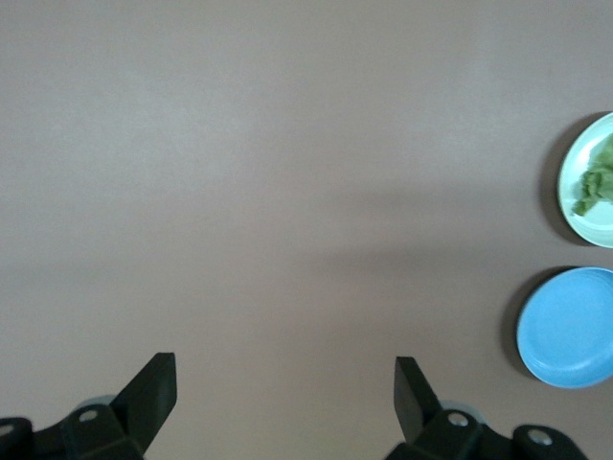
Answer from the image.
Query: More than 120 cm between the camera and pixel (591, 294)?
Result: No
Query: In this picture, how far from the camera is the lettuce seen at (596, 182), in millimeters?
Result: Approx. 532 mm
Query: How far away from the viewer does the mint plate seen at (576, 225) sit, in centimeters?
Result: Approx. 53.9 cm
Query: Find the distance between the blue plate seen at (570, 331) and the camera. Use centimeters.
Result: Approx. 58.3 cm
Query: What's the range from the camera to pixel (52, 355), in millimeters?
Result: Approx. 549 mm
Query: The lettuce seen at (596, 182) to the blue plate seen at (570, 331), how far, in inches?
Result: Approx. 9.2 in
